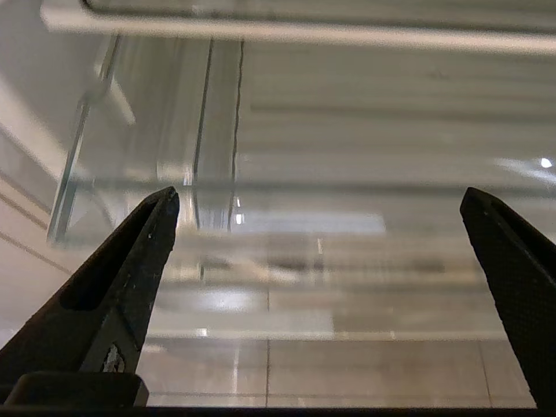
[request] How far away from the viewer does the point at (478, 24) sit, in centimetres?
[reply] 14.1 centimetres
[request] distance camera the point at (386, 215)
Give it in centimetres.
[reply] 29.8 centimetres
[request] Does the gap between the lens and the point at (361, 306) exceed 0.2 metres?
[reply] Yep
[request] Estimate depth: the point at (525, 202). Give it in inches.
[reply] 11.6 inches
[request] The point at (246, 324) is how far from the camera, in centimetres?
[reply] 31.0 centimetres
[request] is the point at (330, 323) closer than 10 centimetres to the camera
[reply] Nope
